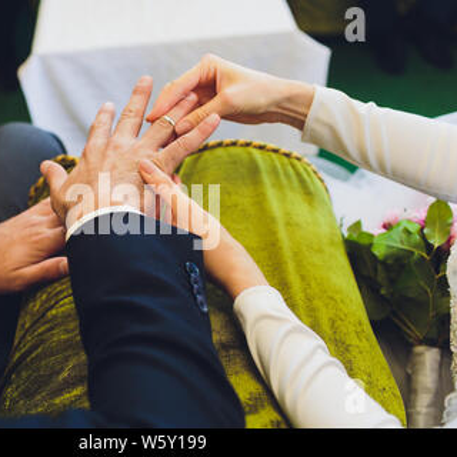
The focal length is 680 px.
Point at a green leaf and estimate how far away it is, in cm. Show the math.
Position in the image: (399, 243)
Edge pixels: (373, 252), (420, 236)
Span in pixels = sqrt((420 - 373)**2 + (252 - 236)**2) = 50 px
True span ~ 5.6 cm
Distance = focal length * true span / span in pixels = 680 * 5.6 / 50 = 76.2 cm
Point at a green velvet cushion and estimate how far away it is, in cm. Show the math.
Position in the image: (286, 262)
Edge pixels: (0, 384), (343, 247)
Span in pixels = sqrt((343 - 0)**2 + (384 - 247)**2) = 369 px
True span ~ 39.8 cm
Distance = focal length * true span / span in pixels = 680 * 39.8 / 369 = 73.3 cm
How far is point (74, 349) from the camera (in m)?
0.678
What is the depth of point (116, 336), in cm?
55.6
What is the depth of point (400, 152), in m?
0.727
